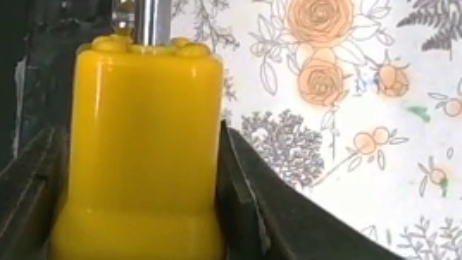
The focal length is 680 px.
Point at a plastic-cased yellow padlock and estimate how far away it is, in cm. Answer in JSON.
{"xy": [135, 216], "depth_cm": 10.2}
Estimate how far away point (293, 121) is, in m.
0.397
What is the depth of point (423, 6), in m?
0.390
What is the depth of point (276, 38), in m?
0.409
